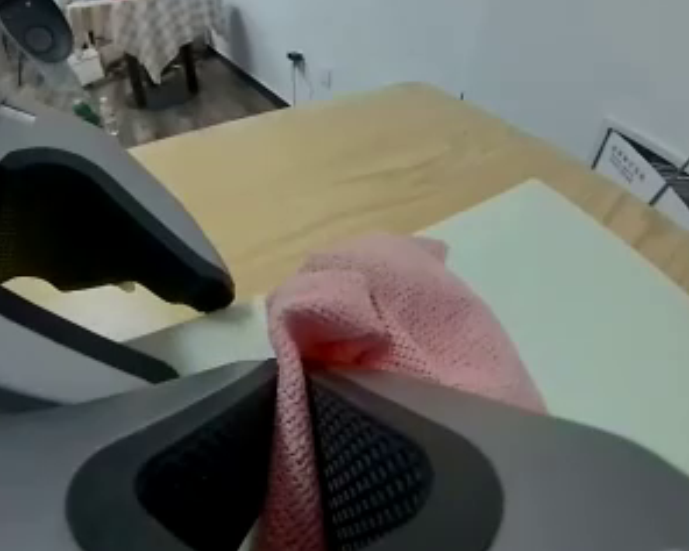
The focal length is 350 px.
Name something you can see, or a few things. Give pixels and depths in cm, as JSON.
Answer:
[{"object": "cloth", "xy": [387, 310], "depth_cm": 12.4}]

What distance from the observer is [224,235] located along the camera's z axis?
0.246m

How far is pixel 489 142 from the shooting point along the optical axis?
0.355 m

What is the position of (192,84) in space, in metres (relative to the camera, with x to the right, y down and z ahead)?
(-1.048, -1.287, 2.019)

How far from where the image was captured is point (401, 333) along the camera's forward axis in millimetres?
123

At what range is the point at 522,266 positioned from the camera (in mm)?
164

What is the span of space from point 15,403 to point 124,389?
2.8 centimetres

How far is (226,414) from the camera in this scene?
0.083 m

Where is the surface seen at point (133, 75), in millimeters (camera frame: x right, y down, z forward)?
(-1342, -1226, 1731)

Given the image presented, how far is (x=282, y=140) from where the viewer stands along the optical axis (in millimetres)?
336

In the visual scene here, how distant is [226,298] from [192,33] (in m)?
2.126

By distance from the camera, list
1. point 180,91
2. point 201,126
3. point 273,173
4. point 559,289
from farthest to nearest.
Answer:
1. point 180,91
2. point 201,126
3. point 273,173
4. point 559,289

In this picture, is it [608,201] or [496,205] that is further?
[608,201]

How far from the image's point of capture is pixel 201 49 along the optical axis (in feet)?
8.345

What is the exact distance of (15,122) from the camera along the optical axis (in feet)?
0.261

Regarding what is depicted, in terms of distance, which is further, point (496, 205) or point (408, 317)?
point (496, 205)

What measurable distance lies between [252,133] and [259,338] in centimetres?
27.9

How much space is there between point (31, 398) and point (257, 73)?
239.5 centimetres
